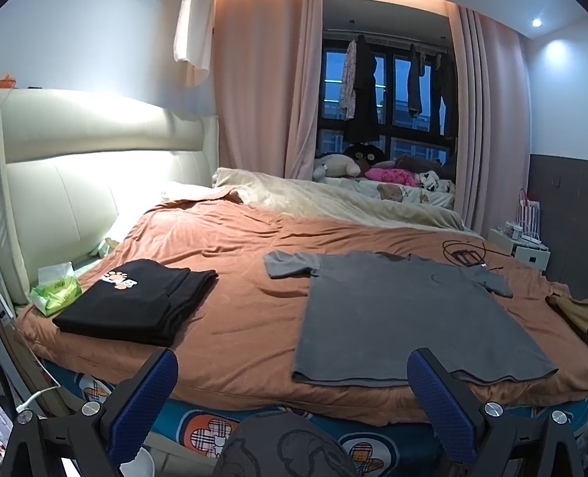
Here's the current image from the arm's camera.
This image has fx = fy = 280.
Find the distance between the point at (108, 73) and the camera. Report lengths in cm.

Depth: 86.0 cm.

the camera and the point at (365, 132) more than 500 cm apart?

no

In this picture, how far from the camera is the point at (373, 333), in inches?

19.1 in or so.

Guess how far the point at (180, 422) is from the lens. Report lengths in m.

The point at (180, 422) sits about 0.391 m away.

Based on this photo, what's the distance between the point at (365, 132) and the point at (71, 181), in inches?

Best guess: 82.4 in.

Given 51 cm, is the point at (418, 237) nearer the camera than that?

no

